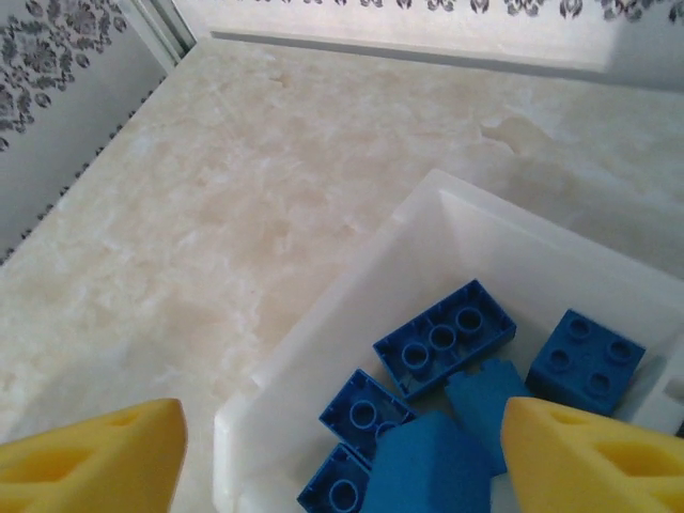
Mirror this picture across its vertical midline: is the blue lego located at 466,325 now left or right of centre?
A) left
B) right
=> A
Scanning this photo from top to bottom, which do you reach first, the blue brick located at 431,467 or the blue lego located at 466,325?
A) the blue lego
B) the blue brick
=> A
